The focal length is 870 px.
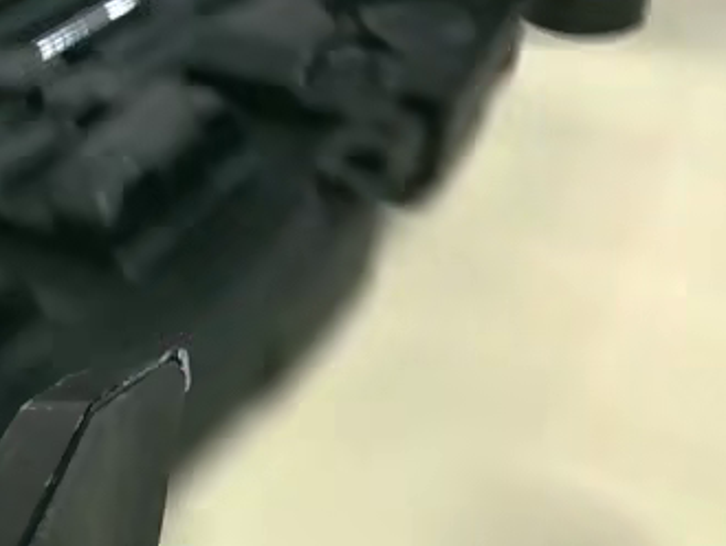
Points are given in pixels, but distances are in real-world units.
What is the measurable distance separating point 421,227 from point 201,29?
9.1cm

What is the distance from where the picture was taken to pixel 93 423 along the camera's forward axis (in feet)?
0.256

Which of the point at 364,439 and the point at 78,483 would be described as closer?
the point at 78,483

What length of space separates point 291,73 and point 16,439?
0.170 meters

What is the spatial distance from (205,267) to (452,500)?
0.075 meters

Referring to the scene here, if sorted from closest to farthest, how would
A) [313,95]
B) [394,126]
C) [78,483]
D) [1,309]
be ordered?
[78,483]
[1,309]
[394,126]
[313,95]

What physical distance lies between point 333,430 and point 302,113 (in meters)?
0.104

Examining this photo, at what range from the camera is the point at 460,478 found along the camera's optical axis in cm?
14.3

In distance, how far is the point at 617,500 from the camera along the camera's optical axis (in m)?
0.139

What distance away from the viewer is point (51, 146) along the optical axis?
0.199 m

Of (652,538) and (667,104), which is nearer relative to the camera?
(652,538)

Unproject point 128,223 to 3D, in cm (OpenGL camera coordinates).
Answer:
(-4.9, 1.0, -18.5)

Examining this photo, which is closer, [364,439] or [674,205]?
[364,439]

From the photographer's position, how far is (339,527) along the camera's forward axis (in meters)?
0.136

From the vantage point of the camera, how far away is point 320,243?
0.537ft

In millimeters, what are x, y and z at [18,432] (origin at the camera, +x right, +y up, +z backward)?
(-30, -14, -77)

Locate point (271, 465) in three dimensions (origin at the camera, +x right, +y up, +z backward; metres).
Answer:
(-0.015, -0.033, -0.146)

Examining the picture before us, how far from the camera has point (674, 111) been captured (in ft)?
0.832

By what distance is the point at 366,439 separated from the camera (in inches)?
5.95

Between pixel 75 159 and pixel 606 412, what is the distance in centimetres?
12.2

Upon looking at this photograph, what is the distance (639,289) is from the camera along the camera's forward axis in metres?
0.185

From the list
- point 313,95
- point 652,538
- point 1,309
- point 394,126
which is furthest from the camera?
point 313,95

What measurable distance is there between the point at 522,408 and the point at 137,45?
6.29 inches
